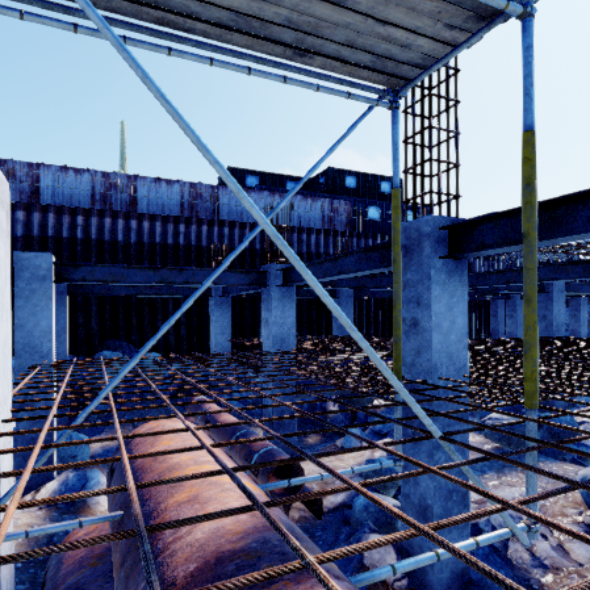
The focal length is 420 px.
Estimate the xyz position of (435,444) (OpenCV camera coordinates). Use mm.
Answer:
(1704, 1832, 5061)

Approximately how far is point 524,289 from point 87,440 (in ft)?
10.7

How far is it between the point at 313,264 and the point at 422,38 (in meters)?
4.99

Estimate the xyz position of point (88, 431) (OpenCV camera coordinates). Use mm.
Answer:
(-5915, 3934, 11702)

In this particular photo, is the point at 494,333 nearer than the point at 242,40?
No

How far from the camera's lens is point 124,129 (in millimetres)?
30879

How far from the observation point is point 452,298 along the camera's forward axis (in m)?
5.28

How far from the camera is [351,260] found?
7.20 m

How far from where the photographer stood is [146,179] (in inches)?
797

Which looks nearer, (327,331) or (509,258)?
(327,331)

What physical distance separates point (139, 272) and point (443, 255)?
6.09m

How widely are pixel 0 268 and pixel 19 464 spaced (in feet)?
18.9

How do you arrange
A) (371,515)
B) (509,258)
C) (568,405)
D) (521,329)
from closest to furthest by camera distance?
(371,515), (568,405), (521,329), (509,258)

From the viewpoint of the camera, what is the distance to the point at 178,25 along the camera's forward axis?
11.5ft

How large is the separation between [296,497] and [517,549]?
5475mm

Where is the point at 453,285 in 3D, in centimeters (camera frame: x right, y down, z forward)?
(198, -10, 531)

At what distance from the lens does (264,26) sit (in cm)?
356

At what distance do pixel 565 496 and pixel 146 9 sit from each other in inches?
345

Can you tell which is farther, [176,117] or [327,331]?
[327,331]

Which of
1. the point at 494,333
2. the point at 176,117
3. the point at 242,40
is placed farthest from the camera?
the point at 494,333

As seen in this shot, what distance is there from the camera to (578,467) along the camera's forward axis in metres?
8.55

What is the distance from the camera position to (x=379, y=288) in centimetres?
1113

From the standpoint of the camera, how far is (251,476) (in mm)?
7398
